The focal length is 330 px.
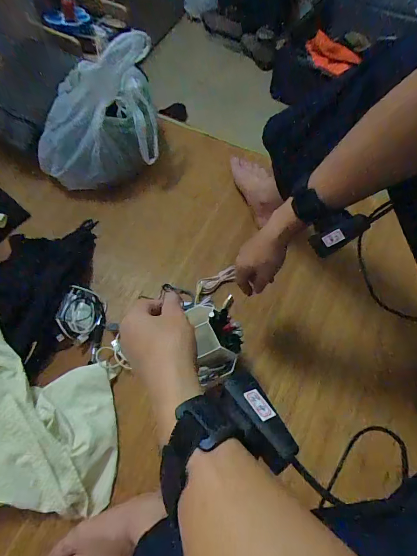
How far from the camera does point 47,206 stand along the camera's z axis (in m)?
0.79

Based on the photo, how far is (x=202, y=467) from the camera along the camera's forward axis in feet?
0.60

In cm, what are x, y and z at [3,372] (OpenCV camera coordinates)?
(-36.7, 17.0, 58.5)

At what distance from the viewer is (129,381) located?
62.6cm

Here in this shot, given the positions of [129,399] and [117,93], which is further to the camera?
[117,93]

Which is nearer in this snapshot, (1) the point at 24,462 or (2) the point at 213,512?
(2) the point at 213,512

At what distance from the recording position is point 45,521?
20.95 inches

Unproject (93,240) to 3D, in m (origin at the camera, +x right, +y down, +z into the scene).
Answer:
(-0.265, -0.086, 0.756)

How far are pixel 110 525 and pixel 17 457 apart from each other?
192 mm

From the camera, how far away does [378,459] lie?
1.826ft

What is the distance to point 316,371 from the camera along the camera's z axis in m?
0.66

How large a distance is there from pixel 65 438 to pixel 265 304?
44.2 cm

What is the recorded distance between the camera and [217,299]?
2.327ft

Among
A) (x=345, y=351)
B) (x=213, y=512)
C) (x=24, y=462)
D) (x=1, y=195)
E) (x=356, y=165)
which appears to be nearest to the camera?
(x=213, y=512)

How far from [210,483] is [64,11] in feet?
3.78

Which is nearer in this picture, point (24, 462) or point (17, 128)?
point (24, 462)

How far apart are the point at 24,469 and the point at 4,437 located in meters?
0.06

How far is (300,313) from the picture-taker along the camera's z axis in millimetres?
688

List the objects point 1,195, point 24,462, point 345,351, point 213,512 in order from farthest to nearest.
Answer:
point 1,195 > point 345,351 > point 24,462 > point 213,512

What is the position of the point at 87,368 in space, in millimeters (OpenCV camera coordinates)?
(-226, 170, 614)

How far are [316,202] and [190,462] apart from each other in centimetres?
32.5

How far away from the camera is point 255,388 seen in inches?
10.06

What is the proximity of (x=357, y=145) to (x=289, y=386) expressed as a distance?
0.46 meters
